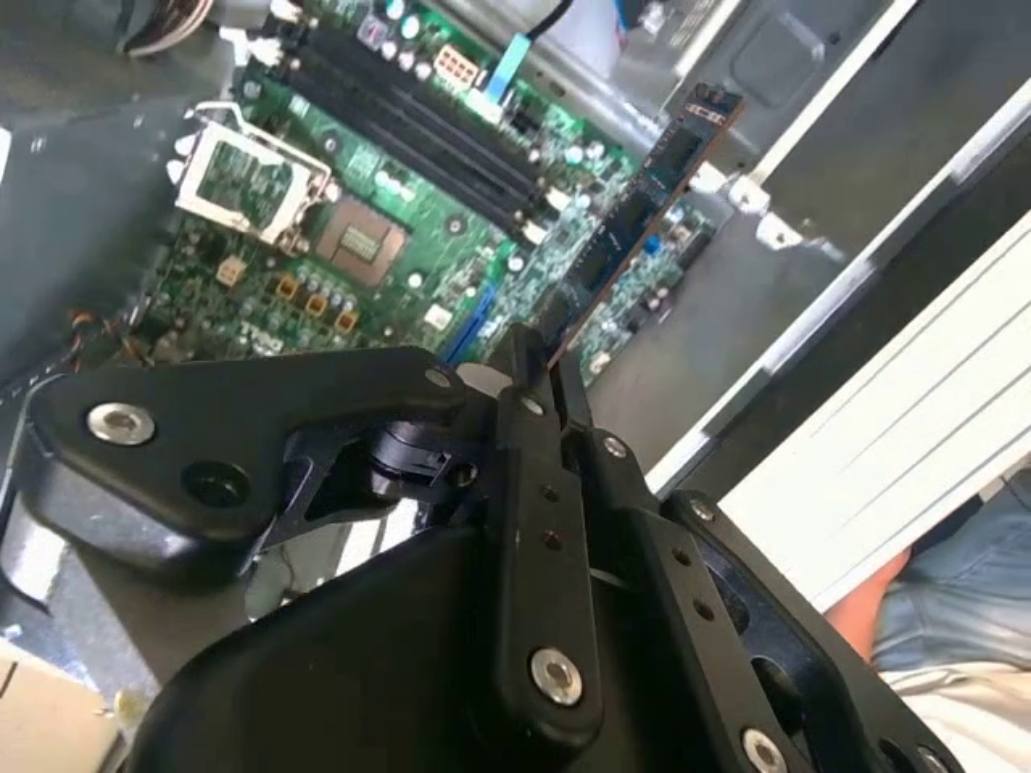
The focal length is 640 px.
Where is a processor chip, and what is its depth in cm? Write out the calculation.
Position in the image: (363, 242)
Endpoints: (329, 222), (392, 262)
Apparent size = sqrt((392 - 329)^2 + (262 - 222)^2) = 75 px
Physical size: about 3.9 cm
Distance from the camera = focal length * physical size / apparent size = 640 * 3.9 / 75 = 33.3 cm
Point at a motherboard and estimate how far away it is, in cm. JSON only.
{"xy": [380, 197], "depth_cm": 33.9}
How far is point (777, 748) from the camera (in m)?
0.07
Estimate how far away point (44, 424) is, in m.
0.07
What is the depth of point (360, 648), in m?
0.06
